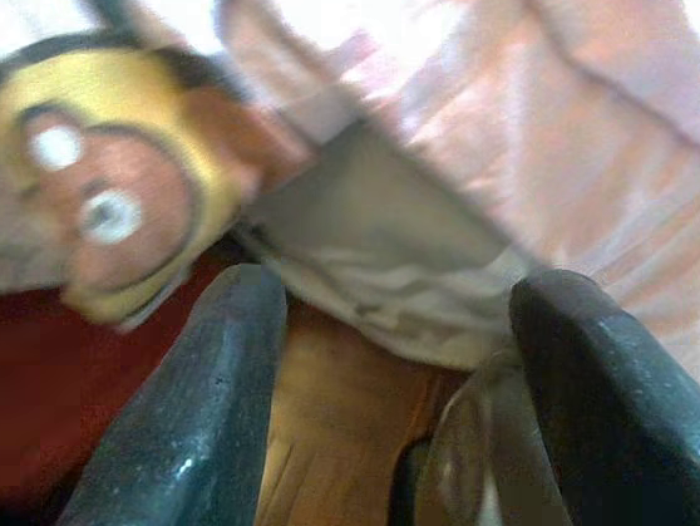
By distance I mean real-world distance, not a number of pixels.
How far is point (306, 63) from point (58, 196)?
2.72 inches

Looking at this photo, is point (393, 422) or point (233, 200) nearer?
point (233, 200)

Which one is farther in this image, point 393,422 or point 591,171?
point 393,422

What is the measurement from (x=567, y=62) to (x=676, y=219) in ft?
0.182

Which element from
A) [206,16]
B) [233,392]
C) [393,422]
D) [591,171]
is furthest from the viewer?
[393,422]

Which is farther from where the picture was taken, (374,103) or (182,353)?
(374,103)

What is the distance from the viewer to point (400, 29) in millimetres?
126

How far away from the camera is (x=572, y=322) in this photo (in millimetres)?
74

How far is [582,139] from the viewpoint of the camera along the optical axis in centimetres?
13.6

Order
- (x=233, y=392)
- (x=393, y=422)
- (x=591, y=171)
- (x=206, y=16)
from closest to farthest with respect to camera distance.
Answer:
(x=233, y=392), (x=206, y=16), (x=591, y=171), (x=393, y=422)

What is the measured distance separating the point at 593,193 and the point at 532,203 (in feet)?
0.056

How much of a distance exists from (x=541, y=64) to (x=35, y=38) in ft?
0.403

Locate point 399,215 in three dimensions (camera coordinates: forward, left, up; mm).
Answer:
(175, -17, 16)

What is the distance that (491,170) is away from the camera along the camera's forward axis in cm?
14.5

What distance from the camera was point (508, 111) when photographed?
13.6 cm

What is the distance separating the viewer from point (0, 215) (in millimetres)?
170

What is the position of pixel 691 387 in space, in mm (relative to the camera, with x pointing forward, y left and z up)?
(60, -41, -15)

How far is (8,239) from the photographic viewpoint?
184 millimetres

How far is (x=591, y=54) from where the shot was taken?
12.6 cm

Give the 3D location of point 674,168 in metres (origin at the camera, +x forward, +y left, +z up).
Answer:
(0.134, -0.088, 0.026)

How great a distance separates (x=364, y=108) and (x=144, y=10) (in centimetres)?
5.6

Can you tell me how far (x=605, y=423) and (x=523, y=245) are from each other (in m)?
0.104

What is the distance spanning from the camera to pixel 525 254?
0.165 metres
